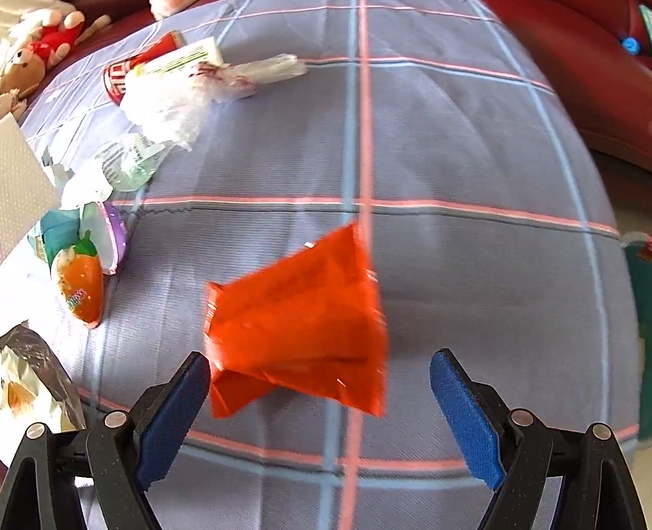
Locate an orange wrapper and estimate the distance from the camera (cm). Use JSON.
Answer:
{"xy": [300, 321], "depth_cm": 12.7}

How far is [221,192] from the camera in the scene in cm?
20.4

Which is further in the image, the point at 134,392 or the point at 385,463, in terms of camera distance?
the point at 134,392

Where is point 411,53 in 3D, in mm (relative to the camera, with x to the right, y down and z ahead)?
(84, -205, 246)

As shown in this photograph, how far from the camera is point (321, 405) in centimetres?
14.9

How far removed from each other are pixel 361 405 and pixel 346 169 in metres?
0.145

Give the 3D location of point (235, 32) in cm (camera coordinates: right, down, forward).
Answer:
(-11.0, -28.8, 30.0)

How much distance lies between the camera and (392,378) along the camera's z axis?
0.150 meters

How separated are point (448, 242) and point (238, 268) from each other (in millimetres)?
124

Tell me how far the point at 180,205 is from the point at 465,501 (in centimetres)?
25.8

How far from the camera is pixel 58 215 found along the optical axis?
0.170 meters

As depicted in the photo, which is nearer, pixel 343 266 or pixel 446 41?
pixel 343 266

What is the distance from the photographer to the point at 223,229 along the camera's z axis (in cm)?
19.2

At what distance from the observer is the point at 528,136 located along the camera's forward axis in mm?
198

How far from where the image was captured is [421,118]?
0.691 feet

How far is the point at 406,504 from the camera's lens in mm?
124

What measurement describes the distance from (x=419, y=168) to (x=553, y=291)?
117mm

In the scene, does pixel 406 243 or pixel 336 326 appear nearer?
pixel 336 326
